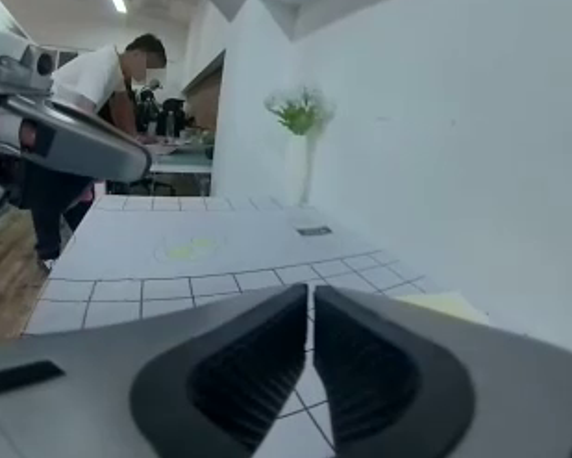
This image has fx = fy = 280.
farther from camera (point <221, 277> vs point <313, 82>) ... point <313, 82>
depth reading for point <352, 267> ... 52.6 centimeters
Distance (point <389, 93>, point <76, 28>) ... 679.2 centimeters
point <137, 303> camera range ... 36.9 centimeters
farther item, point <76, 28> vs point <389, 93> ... point <76, 28>
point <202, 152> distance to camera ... 156.5 centimeters
